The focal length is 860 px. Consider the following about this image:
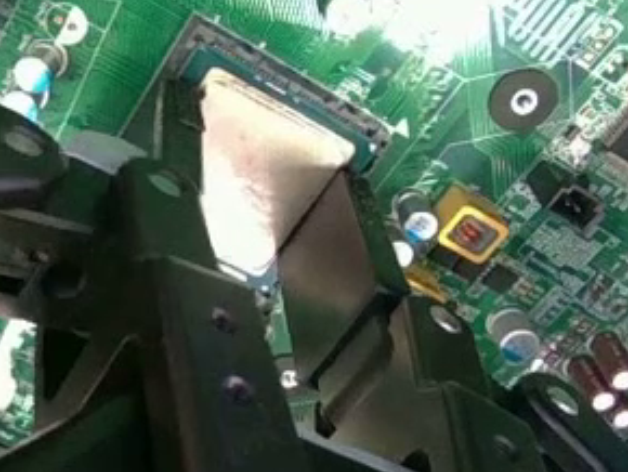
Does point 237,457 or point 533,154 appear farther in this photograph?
point 533,154

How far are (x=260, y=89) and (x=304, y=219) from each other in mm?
26

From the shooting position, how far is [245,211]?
15.8 cm

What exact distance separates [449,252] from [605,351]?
0.141 ft

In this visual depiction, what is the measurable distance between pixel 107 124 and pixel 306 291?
0.047m

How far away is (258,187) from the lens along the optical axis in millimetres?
156

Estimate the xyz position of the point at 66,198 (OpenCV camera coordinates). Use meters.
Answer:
(-0.032, -0.005, 0.107)

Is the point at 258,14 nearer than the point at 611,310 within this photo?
Yes

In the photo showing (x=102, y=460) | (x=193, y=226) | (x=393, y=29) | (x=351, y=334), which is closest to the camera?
(x=102, y=460)

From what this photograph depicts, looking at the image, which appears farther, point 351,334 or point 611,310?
point 611,310

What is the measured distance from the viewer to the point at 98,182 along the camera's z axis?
11.3 centimetres

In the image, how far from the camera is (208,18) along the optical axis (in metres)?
0.145

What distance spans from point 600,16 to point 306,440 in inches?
3.92

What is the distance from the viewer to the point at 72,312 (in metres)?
0.104

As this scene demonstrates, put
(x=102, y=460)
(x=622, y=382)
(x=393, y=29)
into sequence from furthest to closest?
(x=622, y=382) → (x=393, y=29) → (x=102, y=460)

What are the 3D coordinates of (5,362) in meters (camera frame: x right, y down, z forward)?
(-0.059, 0.024, 0.158)

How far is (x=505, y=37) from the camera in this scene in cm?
15.4

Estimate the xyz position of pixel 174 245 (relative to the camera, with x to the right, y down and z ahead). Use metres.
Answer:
(-0.016, 0.001, 0.098)

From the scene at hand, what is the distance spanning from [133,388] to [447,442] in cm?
3.7

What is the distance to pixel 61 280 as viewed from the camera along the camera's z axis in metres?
0.106

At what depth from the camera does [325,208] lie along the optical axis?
154mm

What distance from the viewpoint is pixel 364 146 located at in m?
0.157

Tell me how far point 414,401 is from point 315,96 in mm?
63
